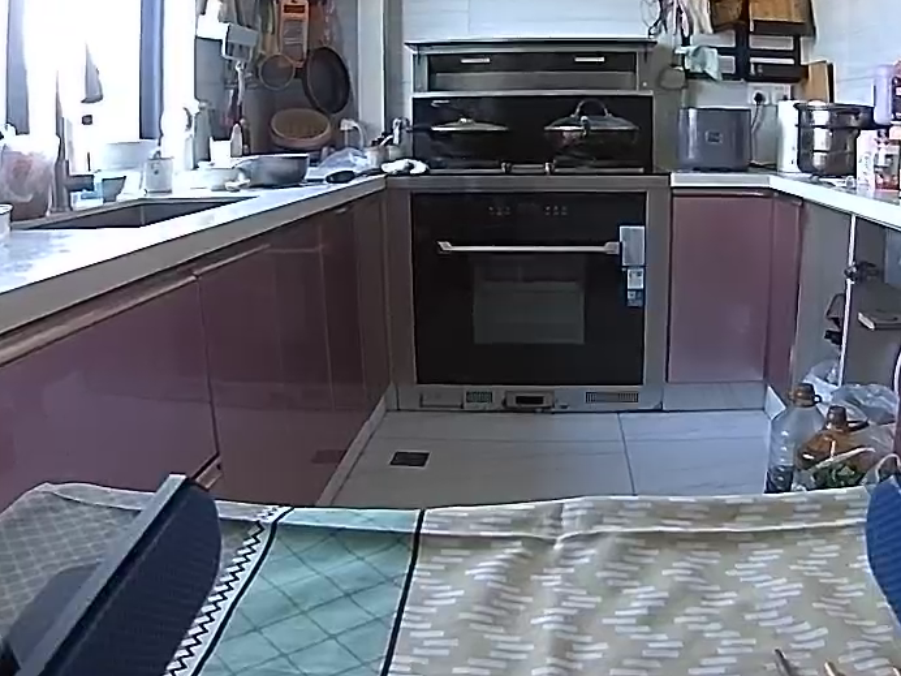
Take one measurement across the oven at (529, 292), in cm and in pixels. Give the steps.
Actual size ≈ 78.7 cm
Edges: (529, 176), (529, 409)
Size in the image = 409 - 176 = 233 px
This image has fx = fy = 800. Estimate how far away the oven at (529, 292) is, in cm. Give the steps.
Depth = focal length * actual size / size in the image = 800 * 78.7 / 233 = 270.2 cm
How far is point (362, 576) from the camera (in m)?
0.399
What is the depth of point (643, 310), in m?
2.656
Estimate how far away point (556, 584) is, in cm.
39.8
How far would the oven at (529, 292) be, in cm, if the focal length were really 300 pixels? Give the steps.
Depth = focal length * actual size / size in the image = 300 * 78.7 / 233 = 101.3 cm
